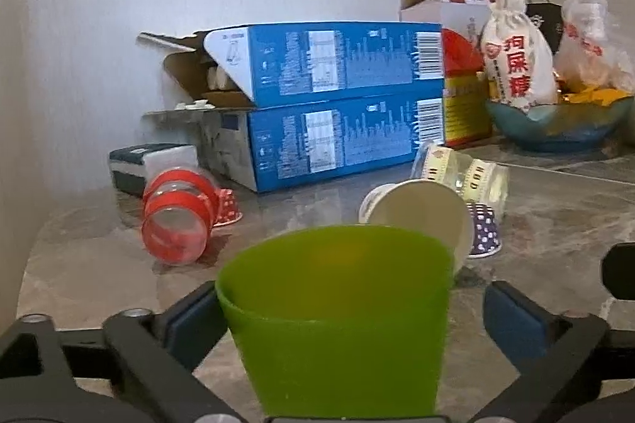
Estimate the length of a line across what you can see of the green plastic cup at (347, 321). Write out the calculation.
Real span ≈ 6.1 cm
Edge pixels: (227, 319), (445, 323)
Span in the image = √((445 - 227)² + (323 - 319)²) = 218 px
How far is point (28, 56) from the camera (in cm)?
58.0
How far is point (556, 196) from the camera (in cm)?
45.4
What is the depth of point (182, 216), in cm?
35.6
